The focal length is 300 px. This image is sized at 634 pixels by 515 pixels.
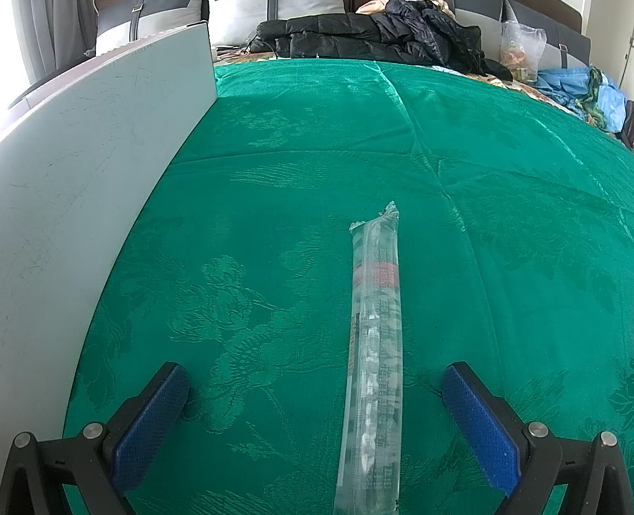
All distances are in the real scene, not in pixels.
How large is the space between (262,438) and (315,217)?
0.115 m

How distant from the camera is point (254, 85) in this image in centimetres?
32.6

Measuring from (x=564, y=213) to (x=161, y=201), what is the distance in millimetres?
306

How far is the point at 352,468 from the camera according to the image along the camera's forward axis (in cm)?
7.7

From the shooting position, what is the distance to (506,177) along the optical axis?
0.203m

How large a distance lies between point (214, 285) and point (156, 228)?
6.3cm

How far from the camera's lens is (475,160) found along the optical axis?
21.5 cm

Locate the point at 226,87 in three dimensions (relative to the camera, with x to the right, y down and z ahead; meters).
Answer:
(-0.115, -0.221, 0.329)

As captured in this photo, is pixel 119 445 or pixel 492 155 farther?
pixel 492 155

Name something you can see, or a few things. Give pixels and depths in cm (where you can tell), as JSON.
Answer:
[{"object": "upright white panel", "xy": [43, 238]}, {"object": "long clear tube-shaped snack pack", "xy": [375, 364]}, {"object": "green cloth", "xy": [309, 151], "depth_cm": 21.2}]

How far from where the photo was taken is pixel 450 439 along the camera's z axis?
0.090 m

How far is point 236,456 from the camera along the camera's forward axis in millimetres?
88

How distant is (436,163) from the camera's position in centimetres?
20.7

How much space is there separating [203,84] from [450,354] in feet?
1.026

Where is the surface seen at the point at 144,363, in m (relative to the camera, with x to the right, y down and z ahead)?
(-0.076, 0.045, 0.109)

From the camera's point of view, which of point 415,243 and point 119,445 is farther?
point 415,243

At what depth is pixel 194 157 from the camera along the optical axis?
213 mm
